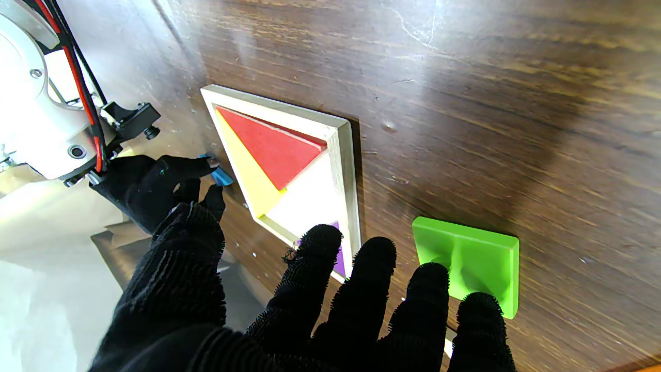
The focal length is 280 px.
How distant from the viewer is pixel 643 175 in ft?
0.267

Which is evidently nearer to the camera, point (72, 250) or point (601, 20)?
point (601, 20)

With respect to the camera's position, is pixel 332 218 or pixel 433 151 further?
pixel 332 218

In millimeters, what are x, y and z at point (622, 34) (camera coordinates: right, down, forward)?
(75, -41, 69)

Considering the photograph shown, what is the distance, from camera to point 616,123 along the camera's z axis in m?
0.080

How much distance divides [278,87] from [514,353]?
21.7 cm

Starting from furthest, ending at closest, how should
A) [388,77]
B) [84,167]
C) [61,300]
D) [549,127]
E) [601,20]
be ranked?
[61,300] > [84,167] > [388,77] > [549,127] > [601,20]

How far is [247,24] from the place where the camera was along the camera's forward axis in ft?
0.553

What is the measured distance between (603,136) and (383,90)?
7.9cm

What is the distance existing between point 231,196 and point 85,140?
182mm

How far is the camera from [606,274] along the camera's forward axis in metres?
0.104

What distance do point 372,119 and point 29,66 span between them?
0.269m

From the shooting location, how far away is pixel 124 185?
289mm

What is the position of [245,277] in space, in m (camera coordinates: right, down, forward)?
(-0.176, 0.178, 0.632)

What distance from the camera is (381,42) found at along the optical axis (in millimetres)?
116

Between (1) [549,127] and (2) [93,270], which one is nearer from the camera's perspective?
(1) [549,127]

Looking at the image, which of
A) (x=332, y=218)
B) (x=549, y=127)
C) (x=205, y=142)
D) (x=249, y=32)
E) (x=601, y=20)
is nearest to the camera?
(x=601, y=20)

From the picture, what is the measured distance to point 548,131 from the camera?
3.63 inches

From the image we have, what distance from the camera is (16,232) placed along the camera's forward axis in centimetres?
81.4

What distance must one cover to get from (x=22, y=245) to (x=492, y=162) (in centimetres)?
113.8

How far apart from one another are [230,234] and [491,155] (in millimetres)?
521

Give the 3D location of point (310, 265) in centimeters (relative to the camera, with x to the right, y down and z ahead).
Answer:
(-0.6, 2.8, 11.9)

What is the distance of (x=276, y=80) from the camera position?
7.07 inches
